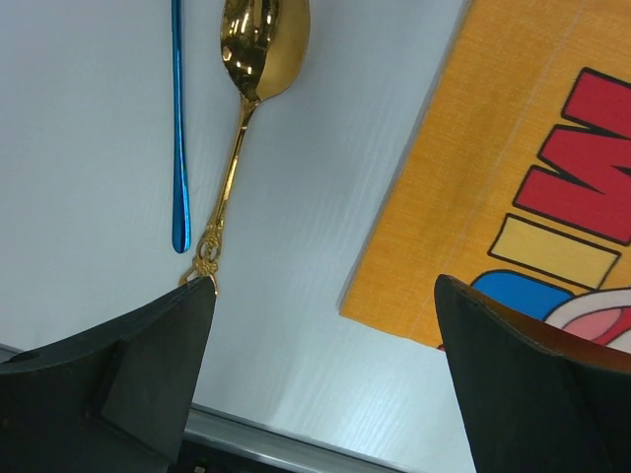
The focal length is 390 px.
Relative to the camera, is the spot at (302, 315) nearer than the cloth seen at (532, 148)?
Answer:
no
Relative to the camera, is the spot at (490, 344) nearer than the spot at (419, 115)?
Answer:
yes
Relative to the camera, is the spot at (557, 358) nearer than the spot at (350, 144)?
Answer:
yes
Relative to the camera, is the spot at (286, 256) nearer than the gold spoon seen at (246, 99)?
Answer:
no
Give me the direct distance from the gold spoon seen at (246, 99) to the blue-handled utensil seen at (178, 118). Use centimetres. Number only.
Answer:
4.0
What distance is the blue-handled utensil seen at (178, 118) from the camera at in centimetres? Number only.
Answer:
21.0
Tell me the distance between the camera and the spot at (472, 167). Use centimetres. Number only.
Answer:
20.9
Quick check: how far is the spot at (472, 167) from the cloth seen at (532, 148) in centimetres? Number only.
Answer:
3.2
